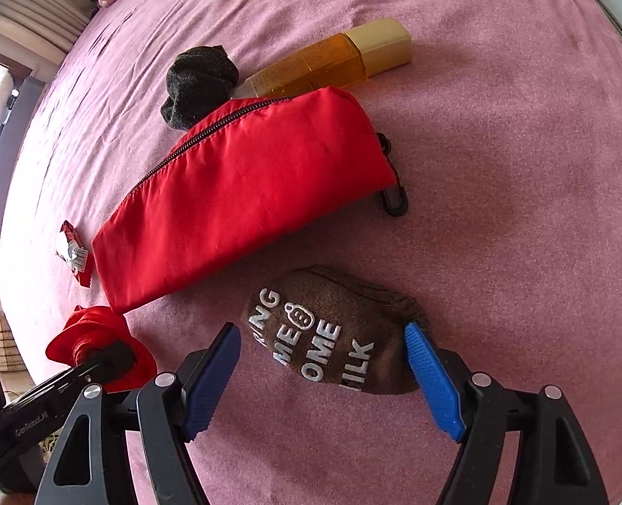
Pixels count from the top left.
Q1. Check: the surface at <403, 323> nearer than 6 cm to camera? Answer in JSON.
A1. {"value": false}

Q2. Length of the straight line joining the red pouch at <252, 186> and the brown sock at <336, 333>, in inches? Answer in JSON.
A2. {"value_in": 3}

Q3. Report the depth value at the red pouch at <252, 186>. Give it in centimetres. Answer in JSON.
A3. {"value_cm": 11}

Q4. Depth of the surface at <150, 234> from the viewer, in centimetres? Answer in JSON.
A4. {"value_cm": 13}

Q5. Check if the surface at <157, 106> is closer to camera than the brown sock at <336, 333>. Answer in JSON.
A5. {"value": false}

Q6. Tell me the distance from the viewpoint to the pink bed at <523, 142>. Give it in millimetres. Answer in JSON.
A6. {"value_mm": 114}

